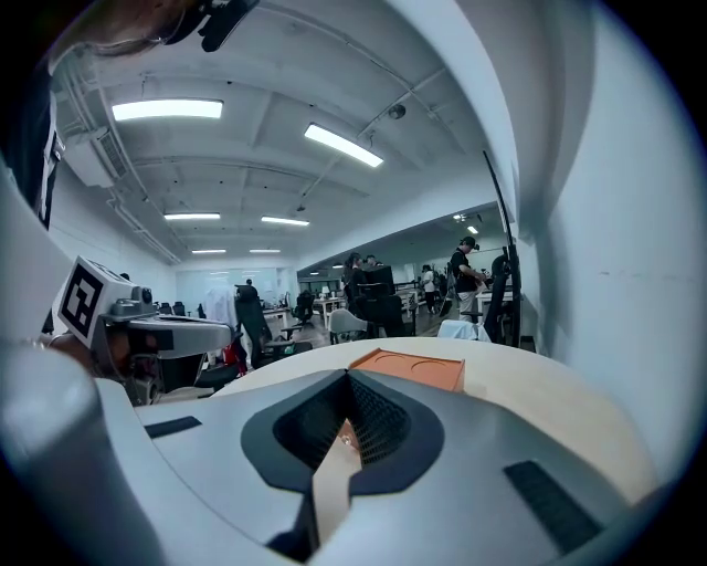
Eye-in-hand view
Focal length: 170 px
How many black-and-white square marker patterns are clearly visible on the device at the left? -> One such marker pattern is clearly visible.
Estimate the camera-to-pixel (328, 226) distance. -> Around 5.34 m.
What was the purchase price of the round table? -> The photo cannot show its price.
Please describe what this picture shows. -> A fisheye view past a grey gripper shows a flat orange-brown object on a pale rounded table, with several people and office furniture in a large, white-walled room beyond.
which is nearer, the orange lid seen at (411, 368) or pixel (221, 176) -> The orange lid seen at (411, 368).
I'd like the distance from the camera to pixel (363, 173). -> Around 3.21 m.
